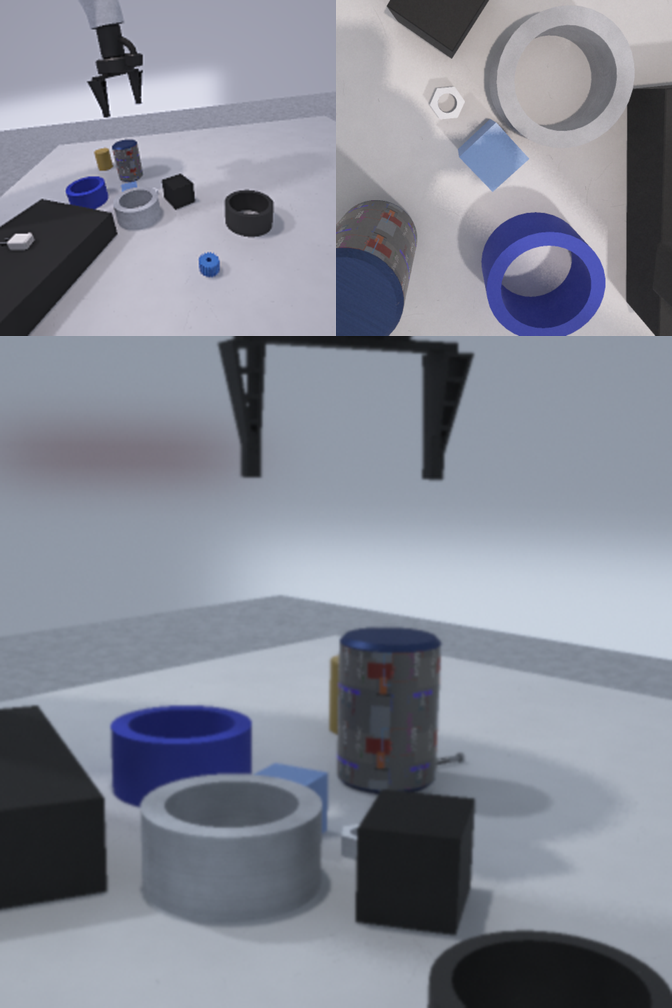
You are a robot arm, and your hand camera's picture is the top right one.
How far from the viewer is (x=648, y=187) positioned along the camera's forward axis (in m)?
0.309

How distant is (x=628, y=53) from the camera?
10.74 inches

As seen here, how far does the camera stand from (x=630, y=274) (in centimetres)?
35.7

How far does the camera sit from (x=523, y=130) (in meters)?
0.273

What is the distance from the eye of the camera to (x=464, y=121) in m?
0.312

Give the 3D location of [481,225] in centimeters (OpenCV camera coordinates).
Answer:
(-2.2, 5.4, 33.5)

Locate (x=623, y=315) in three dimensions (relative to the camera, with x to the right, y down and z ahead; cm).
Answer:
(11.9, 14.9, 37.8)

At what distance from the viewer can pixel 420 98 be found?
302mm

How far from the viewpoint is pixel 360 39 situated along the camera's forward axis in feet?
0.931

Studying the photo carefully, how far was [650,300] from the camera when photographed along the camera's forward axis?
1.068 ft

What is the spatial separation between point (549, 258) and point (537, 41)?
20.1 cm

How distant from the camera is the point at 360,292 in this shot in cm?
21.5

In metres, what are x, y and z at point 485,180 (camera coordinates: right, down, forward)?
(-0.016, 0.010, 0.285)

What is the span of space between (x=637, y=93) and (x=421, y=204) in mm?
209
